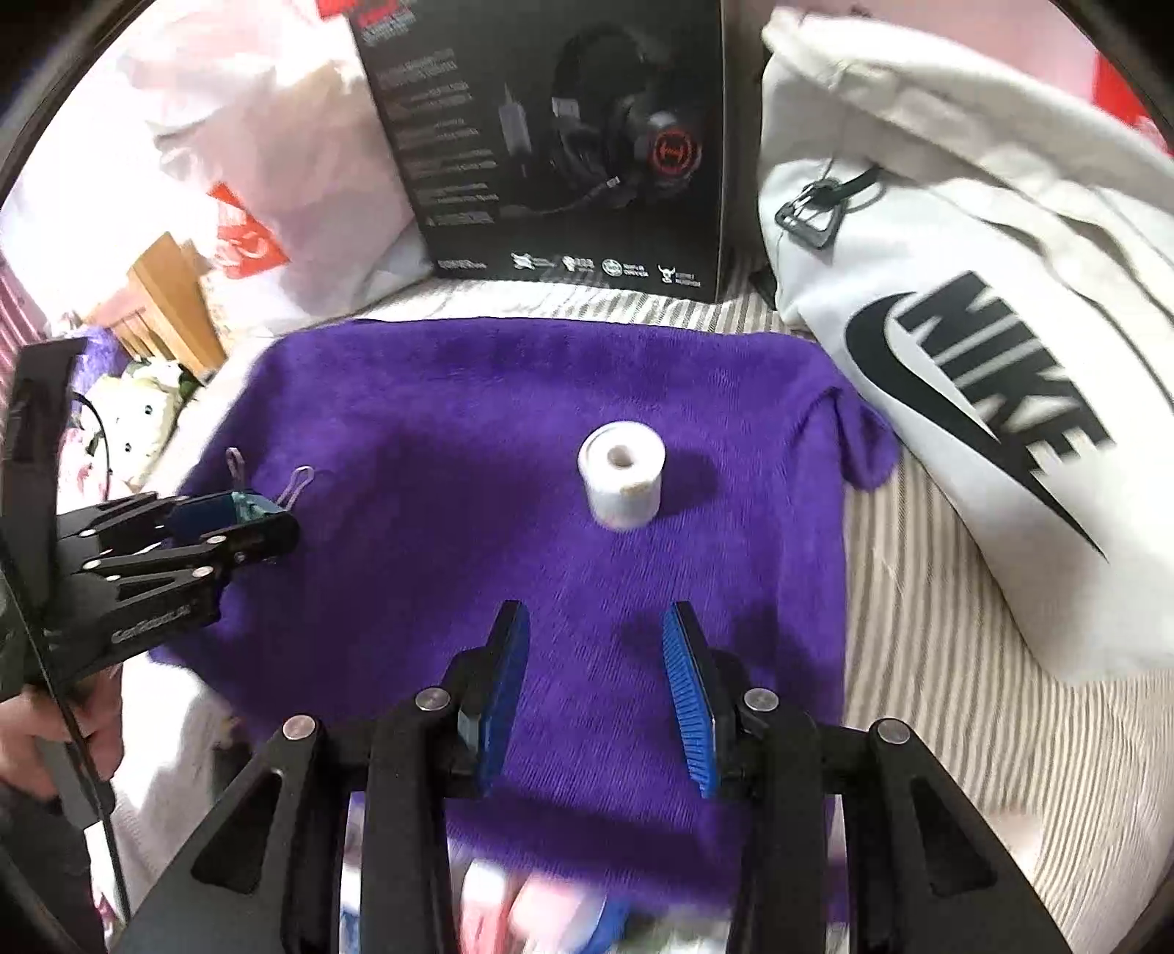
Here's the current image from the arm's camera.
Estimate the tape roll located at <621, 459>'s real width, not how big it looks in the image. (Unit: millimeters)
~28 millimeters.

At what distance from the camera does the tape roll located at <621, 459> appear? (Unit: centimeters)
~16 centimeters.

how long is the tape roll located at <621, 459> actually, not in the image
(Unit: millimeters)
~41 millimeters.

